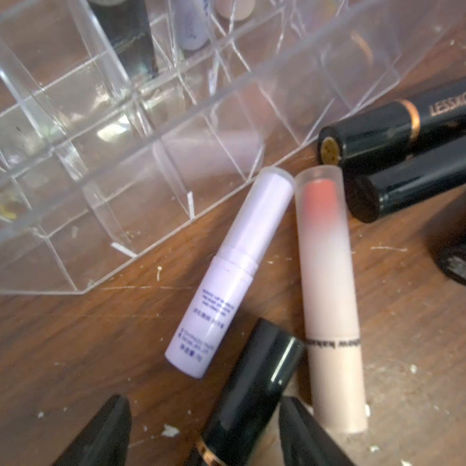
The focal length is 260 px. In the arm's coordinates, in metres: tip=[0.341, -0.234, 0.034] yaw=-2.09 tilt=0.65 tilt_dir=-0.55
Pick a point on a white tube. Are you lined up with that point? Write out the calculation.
White tube: at (228, 279)
Spot straight below the gripper: (200, 388)
Error right in the picture ~ 0.011 m
Error up in the picture ~ 0.041 m
Picture right, in the arm's axes = (cos(yaw), sin(yaw)) = (cos(-2.09), sin(-2.09)) = (-0.496, -0.868)
Picture up, in the arm's axes = (-sin(yaw), cos(yaw)) = (0.868, -0.496)
Move = error right * picture right + error up * picture up = 0.011 * (-0.496, -0.868) + 0.041 * (0.868, -0.496) = (0.030, -0.030) m
Goal = tip + move = (0.341, -0.234) + (0.030, -0.030) = (0.371, -0.264) m
Length of the move = sqrt(0.030**2 + (-0.030)**2) = 0.042 m
Lined up (within 0.02 m)? 0.042 >= 0.02, so no
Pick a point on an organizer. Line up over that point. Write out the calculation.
Organizer: at (2, 138)
Spot straight below the gripper: (200, 388)
Error right in the picture ~ -0.095 m
Error up in the picture ~ 0.106 m
Picture right, in the arm's axes = (cos(yaw), sin(yaw)) = (cos(-2.09), sin(-2.09)) = (-0.496, -0.868)
Picture up, in the arm's axes = (-sin(yaw), cos(yaw)) = (0.868, -0.496)
Move = error right * picture right + error up * picture up = -0.095 * (-0.496, -0.868) + 0.106 * (0.868, -0.496) = (0.139, 0.030) m
Goal = tip + move = (0.341, -0.234) + (0.139, 0.030) = (0.480, -0.204) m
Length of the move = sqrt(0.139**2 + 0.030**2) = 0.142 m
Lined up before moving (within 0.02 m)? 0.142 >= 0.02, so no
